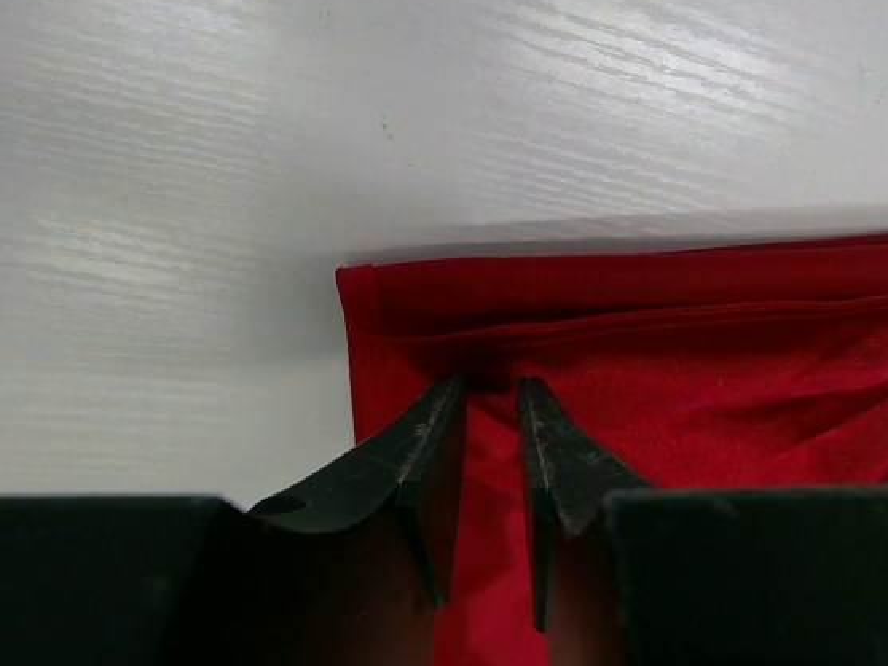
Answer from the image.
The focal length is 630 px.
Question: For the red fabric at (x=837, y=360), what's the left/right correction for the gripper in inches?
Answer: Right: 4.2 inches

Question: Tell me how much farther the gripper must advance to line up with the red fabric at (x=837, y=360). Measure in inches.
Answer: 1.2 inches

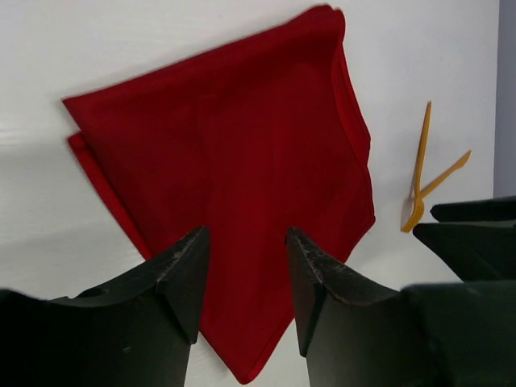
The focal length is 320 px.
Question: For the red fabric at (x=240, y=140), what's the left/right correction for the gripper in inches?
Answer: Left: 0.4 inches

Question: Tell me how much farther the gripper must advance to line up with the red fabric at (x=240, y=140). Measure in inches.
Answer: 4.3 inches

